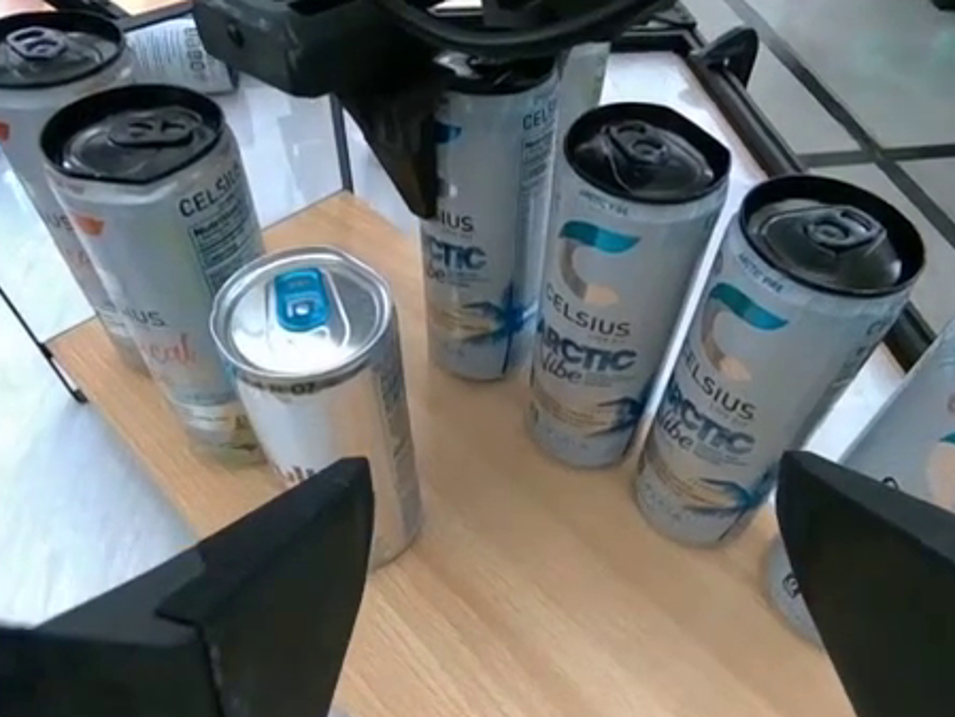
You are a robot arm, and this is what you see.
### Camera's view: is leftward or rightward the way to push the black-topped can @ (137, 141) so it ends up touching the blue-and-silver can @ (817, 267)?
rightward

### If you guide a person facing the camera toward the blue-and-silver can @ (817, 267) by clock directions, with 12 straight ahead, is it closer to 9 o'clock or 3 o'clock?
9 o'clock

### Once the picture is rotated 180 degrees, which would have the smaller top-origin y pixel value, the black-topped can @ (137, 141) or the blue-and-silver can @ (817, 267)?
the blue-and-silver can

